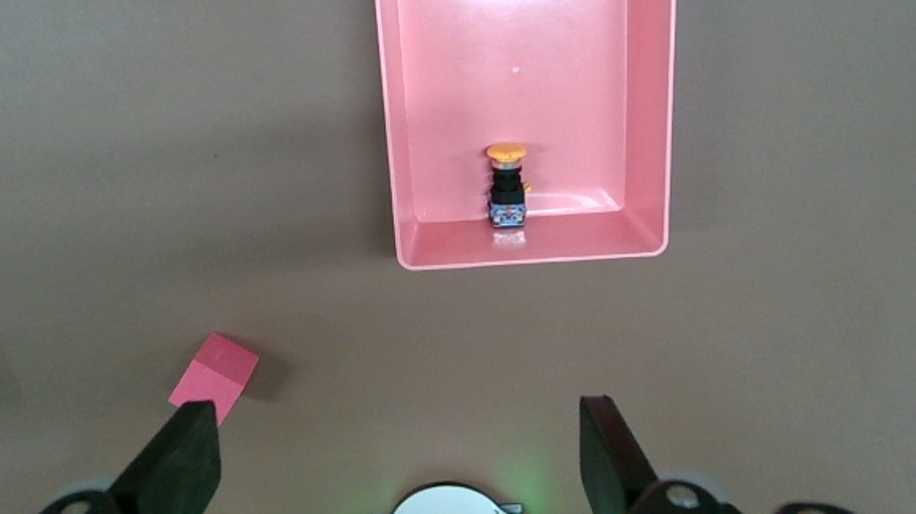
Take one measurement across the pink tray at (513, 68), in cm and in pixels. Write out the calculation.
Physical span ≈ 24.6 cm
Edge pixels: (382, 78), (672, 58)
Span in pixels = sqrt((672 - 382)^2 + (78 - 58)^2) = 291 px
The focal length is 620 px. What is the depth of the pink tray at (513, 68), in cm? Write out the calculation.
Depth = focal length * physical span / span in pixels = 620 * 24.6 / 291 = 52.4 cm
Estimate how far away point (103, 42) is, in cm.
59.9
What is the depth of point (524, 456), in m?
0.725
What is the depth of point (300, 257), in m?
0.659
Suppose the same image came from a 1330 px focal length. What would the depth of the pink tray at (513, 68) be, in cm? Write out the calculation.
Depth = focal length * physical span / span in pixels = 1330 * 24.6 / 291 = 112.4 cm
